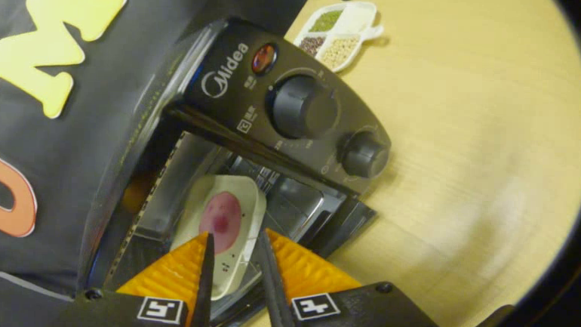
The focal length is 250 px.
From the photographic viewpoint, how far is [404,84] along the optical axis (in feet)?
0.781

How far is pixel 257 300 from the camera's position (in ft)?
0.693

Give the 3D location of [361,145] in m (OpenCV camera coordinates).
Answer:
(0.049, -0.013, 0.162)

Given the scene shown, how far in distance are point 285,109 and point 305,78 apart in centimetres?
2.3

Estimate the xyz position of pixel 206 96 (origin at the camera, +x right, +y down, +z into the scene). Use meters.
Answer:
(-0.035, -0.033, 0.097)

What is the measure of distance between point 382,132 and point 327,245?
0.117 meters

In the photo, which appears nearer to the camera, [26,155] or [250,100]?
[250,100]

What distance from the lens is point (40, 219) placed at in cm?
36.0

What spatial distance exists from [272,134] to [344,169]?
73mm

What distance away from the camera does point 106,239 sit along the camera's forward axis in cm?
10.8

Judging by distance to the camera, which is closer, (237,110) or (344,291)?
(344,291)

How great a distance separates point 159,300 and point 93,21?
1.861 ft

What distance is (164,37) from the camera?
0.398m

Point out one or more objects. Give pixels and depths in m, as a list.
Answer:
- oven [275, 119]: 0.119 m

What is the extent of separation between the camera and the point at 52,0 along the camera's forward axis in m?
0.200

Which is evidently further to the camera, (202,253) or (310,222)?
(310,222)

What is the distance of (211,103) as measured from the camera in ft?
0.326

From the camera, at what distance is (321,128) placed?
0.123m
